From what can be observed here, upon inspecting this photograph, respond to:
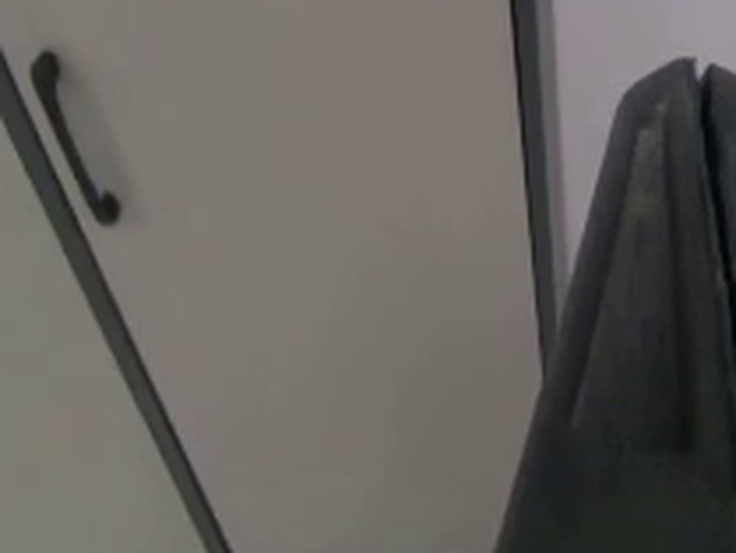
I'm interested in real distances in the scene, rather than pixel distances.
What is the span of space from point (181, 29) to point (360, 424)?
0.32 m

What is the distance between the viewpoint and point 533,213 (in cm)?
62.6

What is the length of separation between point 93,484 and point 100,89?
35.4 centimetres

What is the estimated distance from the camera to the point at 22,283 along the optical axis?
71.3 centimetres

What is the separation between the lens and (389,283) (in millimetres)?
679

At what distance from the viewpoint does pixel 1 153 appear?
636 millimetres

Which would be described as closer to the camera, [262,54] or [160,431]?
[262,54]

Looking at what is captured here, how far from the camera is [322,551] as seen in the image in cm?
89.9

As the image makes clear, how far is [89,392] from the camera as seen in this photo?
785 mm

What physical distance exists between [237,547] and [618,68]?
0.46 metres

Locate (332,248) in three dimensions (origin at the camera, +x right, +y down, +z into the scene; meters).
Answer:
(-0.016, -0.017, 0.664)

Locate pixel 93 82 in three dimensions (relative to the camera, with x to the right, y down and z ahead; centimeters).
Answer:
(-13.0, -9.6, 59.2)

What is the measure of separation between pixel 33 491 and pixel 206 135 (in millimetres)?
368

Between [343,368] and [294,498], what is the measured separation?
15.2cm

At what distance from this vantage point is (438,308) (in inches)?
27.24

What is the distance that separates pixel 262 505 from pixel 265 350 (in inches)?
6.62

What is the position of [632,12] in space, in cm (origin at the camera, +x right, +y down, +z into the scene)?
(20.1, -20.1, 84.6)

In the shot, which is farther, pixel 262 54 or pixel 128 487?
pixel 128 487

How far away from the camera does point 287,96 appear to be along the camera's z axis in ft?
1.91

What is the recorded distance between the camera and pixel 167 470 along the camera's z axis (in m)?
0.84
